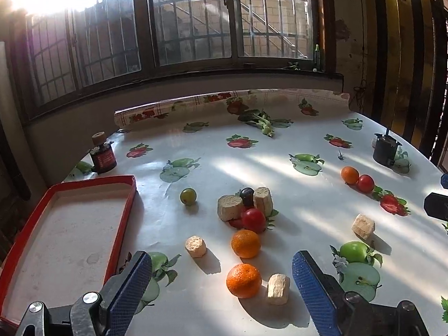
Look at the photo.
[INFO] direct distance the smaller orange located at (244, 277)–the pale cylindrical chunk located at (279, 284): 1.4in
